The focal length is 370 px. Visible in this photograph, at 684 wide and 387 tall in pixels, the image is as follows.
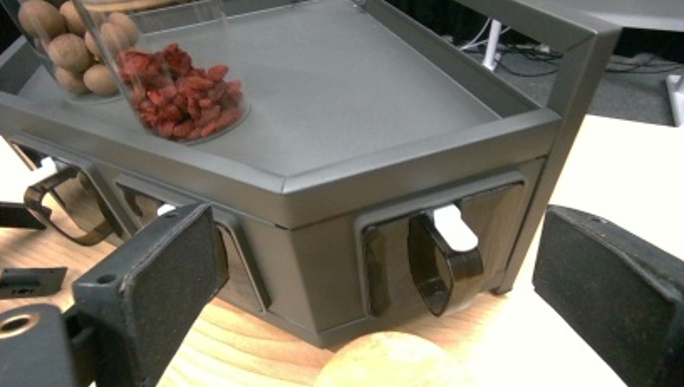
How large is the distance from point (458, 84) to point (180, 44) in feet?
0.515

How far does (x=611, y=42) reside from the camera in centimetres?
13.7

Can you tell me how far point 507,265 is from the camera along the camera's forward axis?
22.9cm

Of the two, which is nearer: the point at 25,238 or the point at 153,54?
the point at 153,54

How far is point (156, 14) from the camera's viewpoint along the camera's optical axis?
158 mm

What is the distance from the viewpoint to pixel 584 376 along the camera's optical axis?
218mm

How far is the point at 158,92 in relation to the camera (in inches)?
7.10

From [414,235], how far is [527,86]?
5.717ft

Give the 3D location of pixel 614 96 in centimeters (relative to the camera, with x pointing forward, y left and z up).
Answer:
(153.1, -115.7, 41.3)

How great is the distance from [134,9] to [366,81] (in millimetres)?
133

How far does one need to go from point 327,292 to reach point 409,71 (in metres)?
0.153

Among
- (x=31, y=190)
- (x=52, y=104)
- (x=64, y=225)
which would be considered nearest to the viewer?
(x=31, y=190)

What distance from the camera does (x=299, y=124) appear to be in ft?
0.672

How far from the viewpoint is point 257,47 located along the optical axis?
295 millimetres

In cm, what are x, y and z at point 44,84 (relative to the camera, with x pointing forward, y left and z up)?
(28.0, 23.0, 8.4)

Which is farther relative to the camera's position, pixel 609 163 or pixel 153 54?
pixel 609 163

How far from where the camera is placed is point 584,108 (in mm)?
155
